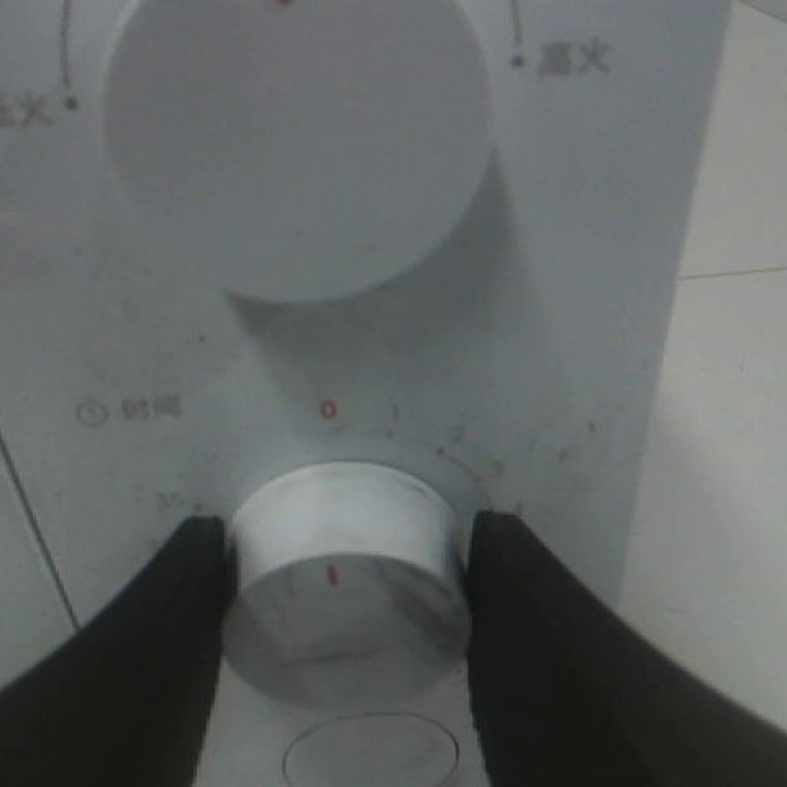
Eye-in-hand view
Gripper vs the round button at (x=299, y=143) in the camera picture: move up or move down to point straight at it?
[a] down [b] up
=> [b]
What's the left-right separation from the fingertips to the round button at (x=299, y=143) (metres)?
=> 0.005 meters left
